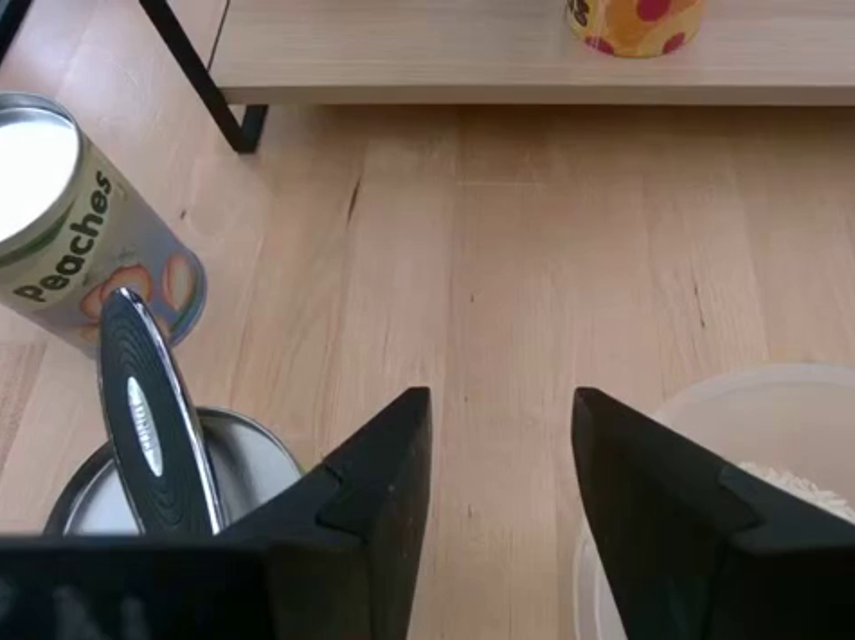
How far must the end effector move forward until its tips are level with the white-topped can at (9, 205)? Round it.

about 9 cm

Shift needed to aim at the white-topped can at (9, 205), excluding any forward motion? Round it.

16 cm left / 3 cm up

